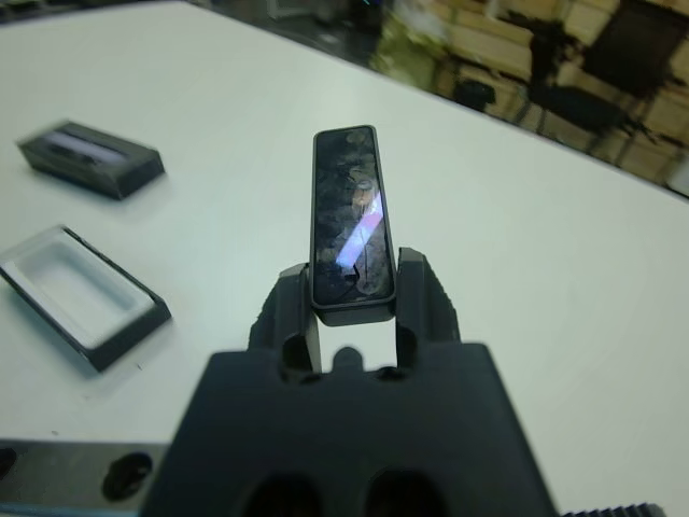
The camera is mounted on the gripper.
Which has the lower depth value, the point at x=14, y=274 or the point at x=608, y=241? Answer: The point at x=14, y=274.
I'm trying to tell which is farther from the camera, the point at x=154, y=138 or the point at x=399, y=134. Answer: The point at x=399, y=134.
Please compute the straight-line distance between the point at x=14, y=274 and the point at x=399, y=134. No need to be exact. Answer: 410 millimeters.
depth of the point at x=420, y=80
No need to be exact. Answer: 2193 millimeters.
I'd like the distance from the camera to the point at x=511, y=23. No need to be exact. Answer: 2123 millimeters.
